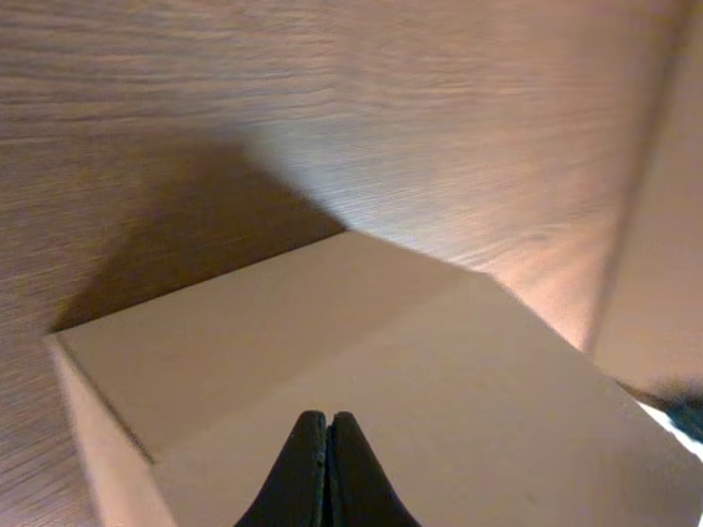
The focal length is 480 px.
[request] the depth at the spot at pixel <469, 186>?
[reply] 16.9 inches.
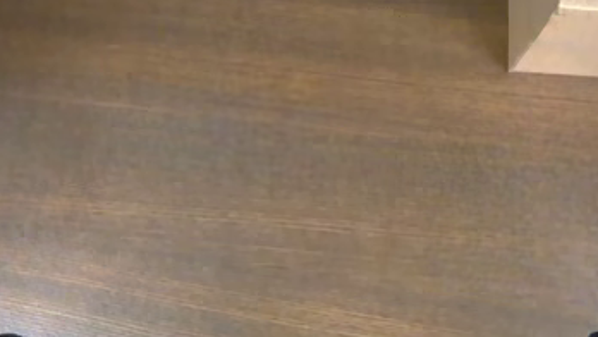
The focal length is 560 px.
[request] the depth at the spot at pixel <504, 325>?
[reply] 14.0 inches.
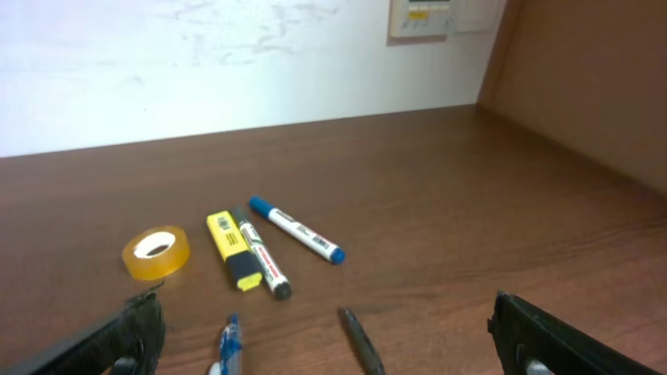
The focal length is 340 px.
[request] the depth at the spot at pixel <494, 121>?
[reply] 25.6 inches.
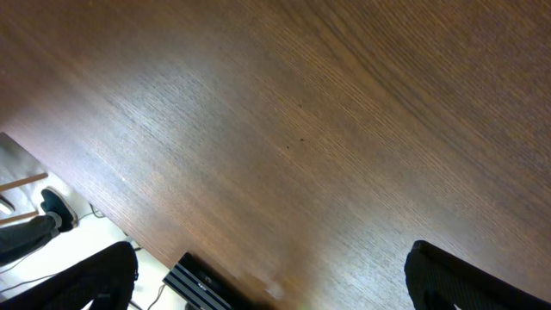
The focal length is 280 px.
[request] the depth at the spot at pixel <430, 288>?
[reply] 3.2 inches.
